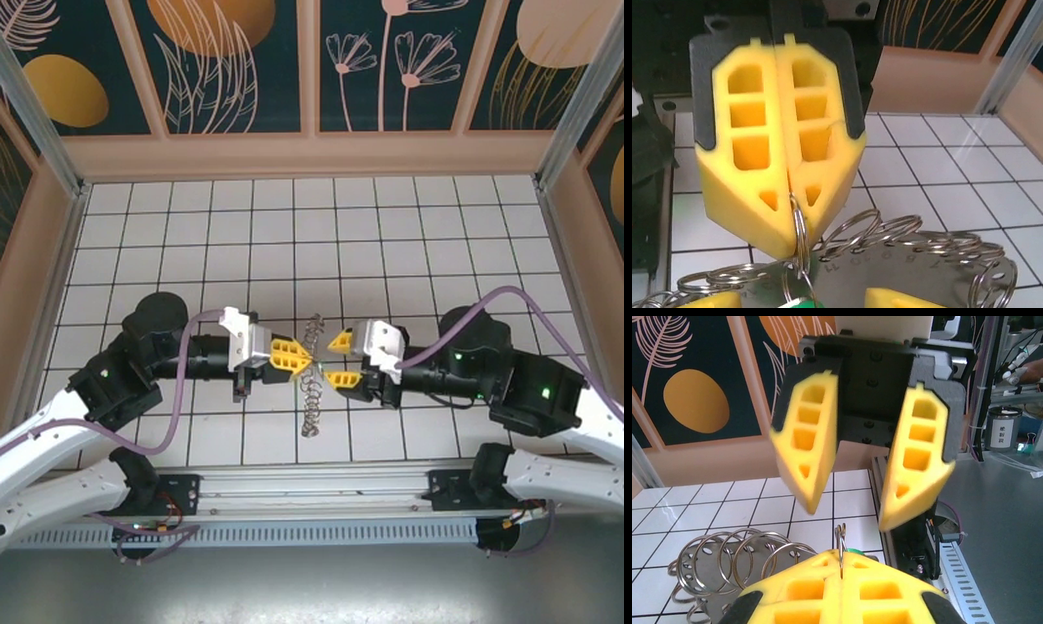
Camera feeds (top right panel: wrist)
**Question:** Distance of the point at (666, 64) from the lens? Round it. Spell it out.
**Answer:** Fourteen centimetres.

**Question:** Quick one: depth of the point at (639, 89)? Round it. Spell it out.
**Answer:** Fifteen centimetres.

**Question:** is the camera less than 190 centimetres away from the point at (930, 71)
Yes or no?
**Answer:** Yes.

